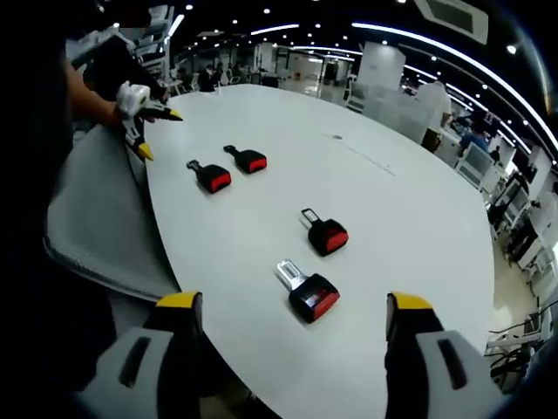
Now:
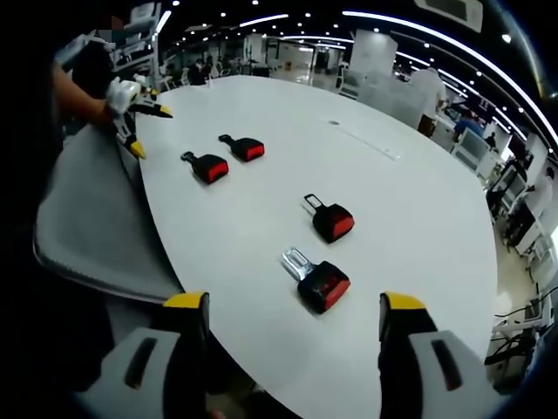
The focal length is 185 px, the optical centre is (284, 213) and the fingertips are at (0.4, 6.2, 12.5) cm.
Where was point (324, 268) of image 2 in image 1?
[315, 280]
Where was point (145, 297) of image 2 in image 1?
[146, 295]
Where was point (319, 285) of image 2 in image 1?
[308, 296]
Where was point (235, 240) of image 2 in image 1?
[234, 249]
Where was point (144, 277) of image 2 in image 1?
[146, 276]
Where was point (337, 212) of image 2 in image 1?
[332, 227]
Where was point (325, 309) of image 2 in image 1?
[314, 319]
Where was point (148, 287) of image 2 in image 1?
[149, 287]
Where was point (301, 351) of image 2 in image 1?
[289, 357]
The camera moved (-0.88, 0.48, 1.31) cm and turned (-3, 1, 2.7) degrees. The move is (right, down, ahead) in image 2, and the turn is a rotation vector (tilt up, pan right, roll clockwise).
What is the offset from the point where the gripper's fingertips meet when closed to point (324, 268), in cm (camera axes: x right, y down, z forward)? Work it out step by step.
Match in image 1: (315, 280)
Lens distortion: small
With the camera's turn undone = (315, 280) rotated by (3, -1, -2.7) degrees = (314, 268)
Disparity in x = 314 - 324 = -10 px
Pixels from centre = 314 - 284 = 30 px
Depth = (focal length × move right - pixels from centre × move ahead) / disparity = (185 × (-0.88) - 30 × 1.31) / (-10) = (-162.8 - 39.3) / (-10) = -202.1 / (-10) = 20.2 cm
Right of the camera ≈ 4.6 cm
Down from the camera ≈ 6.2 cm
Offset = (right, down, depth) - fingertips = (4.6, 6.2, 20.2) - (0.4, 6.2, 12.5) = (4.2, 0.0, 7.7) cm
Would the fingertips close on that exact spot? no
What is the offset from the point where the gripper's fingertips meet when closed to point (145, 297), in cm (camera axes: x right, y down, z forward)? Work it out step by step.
Match in image 1: (146, 295)
Lens distortion: too large to triangulate
Estimated depth ≈ 14.5 cm
Right of the camera ≈ -15.5 cm
Down from the camera ≈ 9.2 cm
Offset = (right, down, depth) - fingertips = (-15.5, 9.2, 14.5) - (0.4, 6.2, 12.5) = (-15.9, 3.0, 2.0) cm
Would the fingertips close on that exact spot? no
